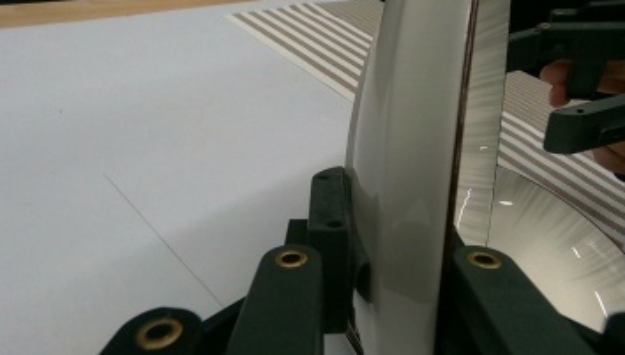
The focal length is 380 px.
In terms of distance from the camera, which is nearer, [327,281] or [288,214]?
[327,281]

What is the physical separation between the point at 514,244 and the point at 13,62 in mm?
391

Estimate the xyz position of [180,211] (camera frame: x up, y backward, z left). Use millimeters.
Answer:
(-20, -230, 78)

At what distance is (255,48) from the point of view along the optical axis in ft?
1.332

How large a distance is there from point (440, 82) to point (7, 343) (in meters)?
0.194

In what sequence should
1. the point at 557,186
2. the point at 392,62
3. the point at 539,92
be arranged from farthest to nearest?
the point at 539,92 → the point at 557,186 → the point at 392,62

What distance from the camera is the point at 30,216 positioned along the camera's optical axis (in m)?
0.207

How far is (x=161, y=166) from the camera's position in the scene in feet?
0.832

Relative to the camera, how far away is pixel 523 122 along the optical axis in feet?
1.303

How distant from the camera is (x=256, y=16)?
0.468m

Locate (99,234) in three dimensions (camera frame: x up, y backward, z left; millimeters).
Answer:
(-30, -208, 113)

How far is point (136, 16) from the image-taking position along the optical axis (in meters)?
0.410

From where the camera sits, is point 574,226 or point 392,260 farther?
point 574,226

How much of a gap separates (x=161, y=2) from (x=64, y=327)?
40.7 cm

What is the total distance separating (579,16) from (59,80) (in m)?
0.365

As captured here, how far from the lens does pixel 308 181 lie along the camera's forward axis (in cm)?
27.2

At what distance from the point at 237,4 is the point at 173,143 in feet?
0.952

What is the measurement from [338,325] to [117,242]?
0.166 metres

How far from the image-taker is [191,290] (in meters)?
0.194

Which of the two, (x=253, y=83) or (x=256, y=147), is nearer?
(x=256, y=147)

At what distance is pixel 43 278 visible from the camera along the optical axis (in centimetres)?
18.4

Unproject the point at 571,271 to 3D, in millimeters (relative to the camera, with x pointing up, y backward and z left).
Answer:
(-56, -220, -154)

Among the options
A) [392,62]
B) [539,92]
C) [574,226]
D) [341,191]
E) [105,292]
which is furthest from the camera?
[539,92]
